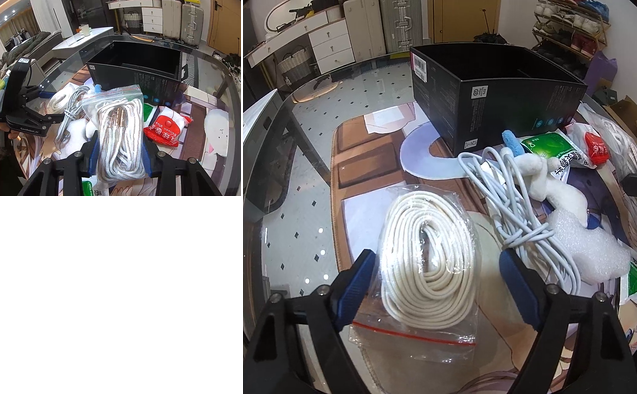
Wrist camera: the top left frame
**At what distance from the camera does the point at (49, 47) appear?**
133.8 centimetres

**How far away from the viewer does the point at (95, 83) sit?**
24.2 centimetres

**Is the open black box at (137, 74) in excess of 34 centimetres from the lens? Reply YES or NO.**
NO

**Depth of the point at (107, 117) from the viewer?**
11.0 centimetres

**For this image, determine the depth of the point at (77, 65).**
42.8 centimetres

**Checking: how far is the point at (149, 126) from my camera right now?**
15.3 centimetres

